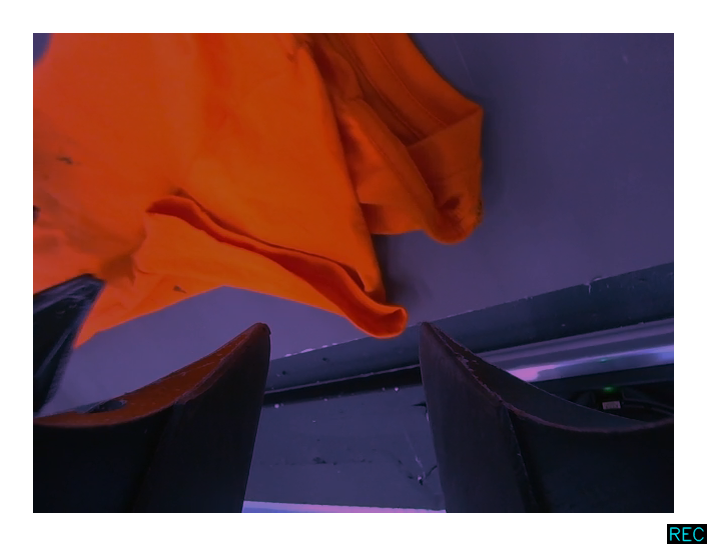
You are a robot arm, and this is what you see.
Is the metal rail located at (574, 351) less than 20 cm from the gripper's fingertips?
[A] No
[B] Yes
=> [B] Yes
